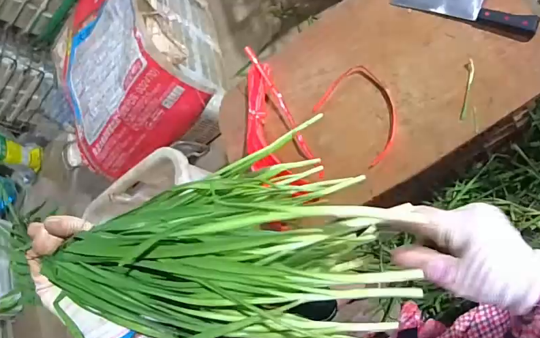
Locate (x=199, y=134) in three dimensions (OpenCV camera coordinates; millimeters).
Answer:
(-212, -101, 1241)

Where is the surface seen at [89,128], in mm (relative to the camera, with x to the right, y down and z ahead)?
(-515, -105, 1111)

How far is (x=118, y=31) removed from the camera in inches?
42.69

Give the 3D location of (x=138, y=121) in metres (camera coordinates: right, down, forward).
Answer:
(-0.336, -0.115, 1.031)

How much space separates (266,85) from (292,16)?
552 millimetres

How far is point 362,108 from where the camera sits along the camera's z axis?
67.3cm

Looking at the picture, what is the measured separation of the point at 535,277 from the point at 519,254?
0.077 ft

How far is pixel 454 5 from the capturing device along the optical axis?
0.594m

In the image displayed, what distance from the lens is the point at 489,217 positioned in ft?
1.009

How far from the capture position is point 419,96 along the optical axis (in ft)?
2.010

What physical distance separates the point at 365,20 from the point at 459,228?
51.3 cm

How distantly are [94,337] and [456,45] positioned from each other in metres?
0.621

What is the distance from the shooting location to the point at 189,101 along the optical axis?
3.330ft

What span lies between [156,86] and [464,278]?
84.6 centimetres

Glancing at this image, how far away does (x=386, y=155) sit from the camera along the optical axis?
2.073 feet

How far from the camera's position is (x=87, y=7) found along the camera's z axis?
133.4cm

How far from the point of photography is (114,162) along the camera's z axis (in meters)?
1.130
